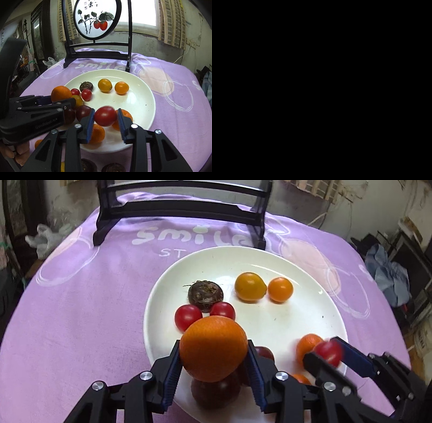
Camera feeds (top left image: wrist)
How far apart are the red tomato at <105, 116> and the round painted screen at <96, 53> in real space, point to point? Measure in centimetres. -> 35.9 cm
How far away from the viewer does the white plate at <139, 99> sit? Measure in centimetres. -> 20.5 cm
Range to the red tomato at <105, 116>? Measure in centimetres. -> 9.8 cm
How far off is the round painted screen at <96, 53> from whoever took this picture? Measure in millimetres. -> 379 mm
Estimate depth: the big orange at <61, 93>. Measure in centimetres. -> 13.7 cm
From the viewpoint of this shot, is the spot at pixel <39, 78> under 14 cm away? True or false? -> false
